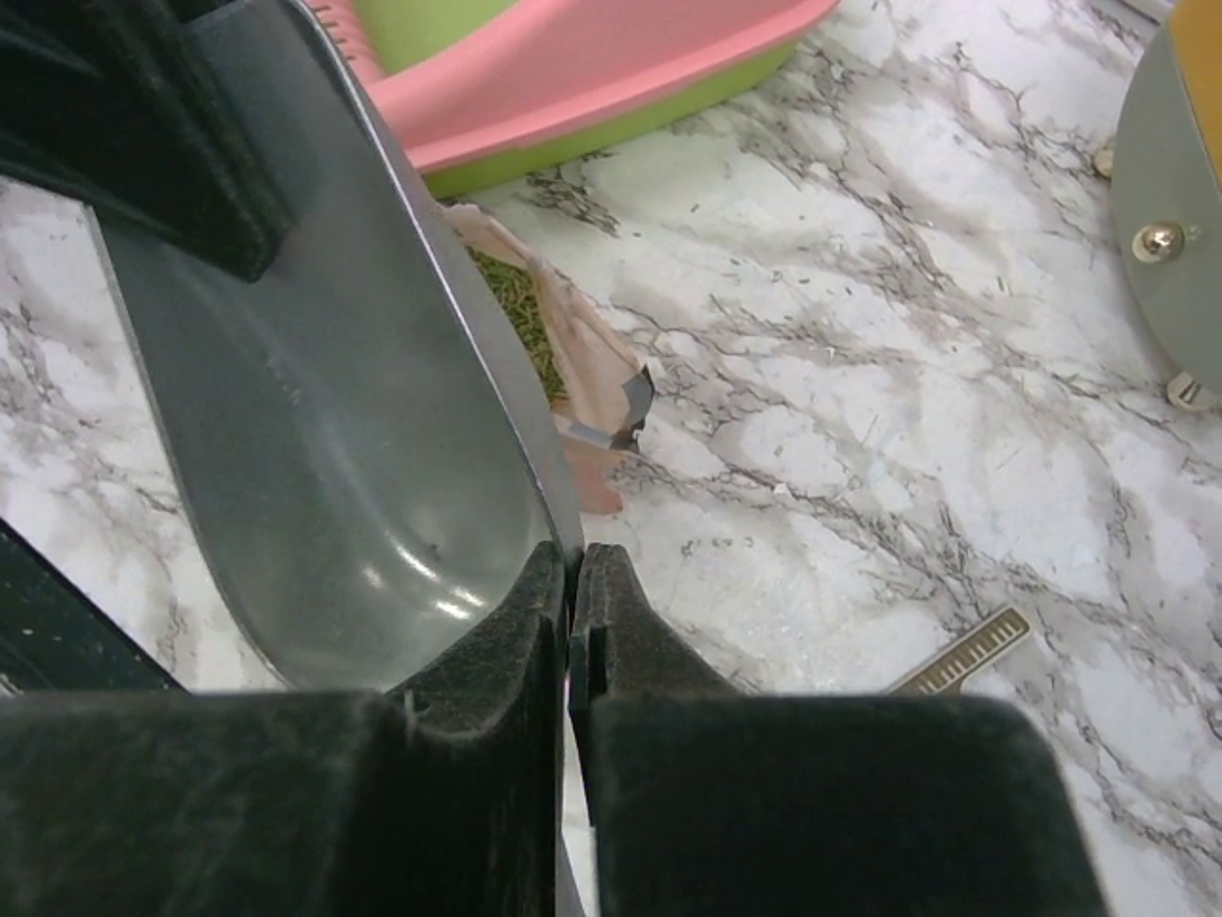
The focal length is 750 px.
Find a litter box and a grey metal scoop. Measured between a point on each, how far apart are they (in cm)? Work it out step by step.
Litter box: at (493, 90), depth: about 38.1 cm
Grey metal scoop: at (358, 430), depth: about 16.0 cm
Offset across the image: about 18.3 cm
Depth offset = 38.1 - 16.0 = 22.1 cm
Distance = sqrt(offset across the image^2 + depth offset^2) = sqrt(18.3^2 + 22.1^2) = 28.7 cm
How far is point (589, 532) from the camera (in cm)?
44.5
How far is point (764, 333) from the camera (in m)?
0.462
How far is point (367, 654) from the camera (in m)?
0.161
